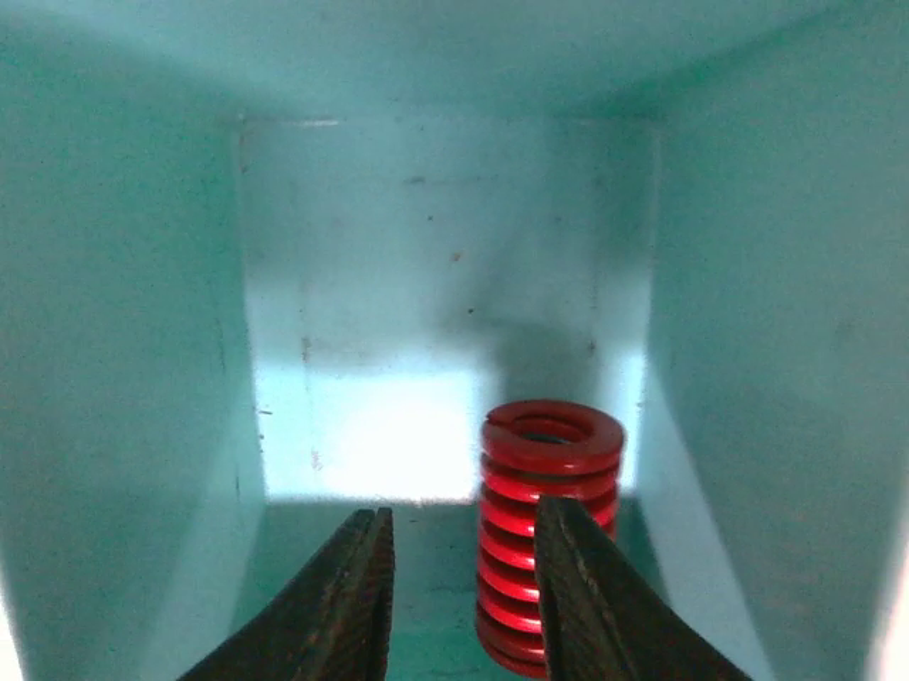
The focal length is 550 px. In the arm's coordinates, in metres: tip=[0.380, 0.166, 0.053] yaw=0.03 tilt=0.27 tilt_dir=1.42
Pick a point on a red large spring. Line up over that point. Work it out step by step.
Red large spring: pixel (553, 454)
Going straight down, the gripper lands at: (450, 445)
Gap right in the image ≈ 0.019 m
Gap up in the image ≈ 0.008 m
Image right, in the arm's axes = (cos(yaw), sin(yaw)) = (cos(0.03), sin(0.03)) = (1.000, 0.030)
Image up, in the arm's axes = (-sin(yaw), cos(yaw)) = (-0.030, 1.000)
Move = gap right · image right + gap up · image up = 0.019 · (1.000, 0.030) + 0.008 · (-0.030, 1.000) = (0.019, 0.009) m
New position = tip + move = (0.380, 0.166) + (0.019, 0.009) = (0.399, 0.175) m
Distance to move = √(0.019² + 0.009²) = 0.021 m
Lined up before the move (within 0.02 m)? 0.021 ≥ 0.02, so no
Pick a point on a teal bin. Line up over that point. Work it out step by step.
Teal bin: pixel (129, 427)
Going straight down, the gripper lands at: (450, 445)
Gap right in the image ≈ -0.049 m
Gap up in the image ≈ 0.021 m
Image right, in the arm's axes = (cos(yaw), sin(yaw)) = (cos(0.03), sin(0.03)) = (1.000, 0.030)
Image up, in the arm's axes = (-sin(yaw), cos(yaw)) = (-0.030, 1.000)
Move = gap right · image right + gap up · image up = -0.049 · (1.000, 0.030) + 0.021 · (-0.030, 1.000) = (-0.050, 0.020) m
New position = tip + move = (0.380, 0.166) + (-0.050, 0.020) = (0.330, 0.186) m
Distance to move = √((-0.050)² + 0.020²) = 0.054 m
Lined up before the move (within 0.02 m)? 0.054 ≥ 0.02, so no
